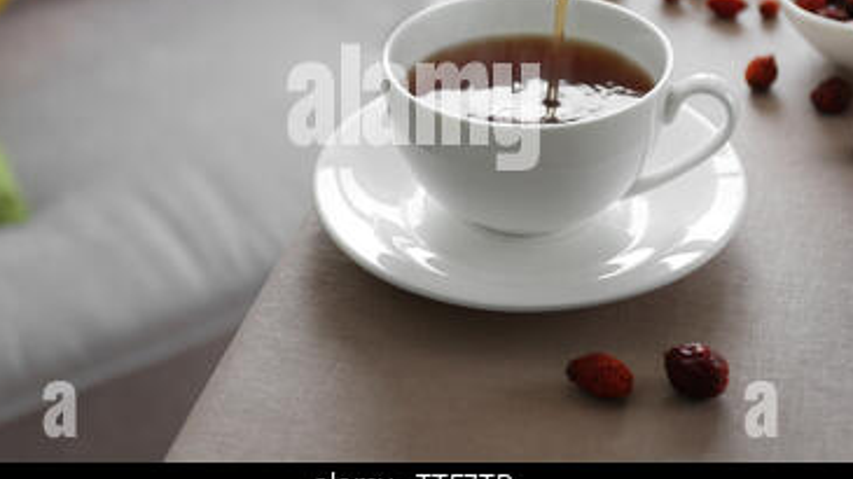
[INFO] the cup handle at column 671, row 113 measured width: 24mm
[INFO] physical length of the cup handle at column 671, row 113: 52mm
[INFO] est. length of the white saucer at column 526, row 262: 141mm
[INFO] the white teacup at column 557, row 150 depth estimate: 601mm
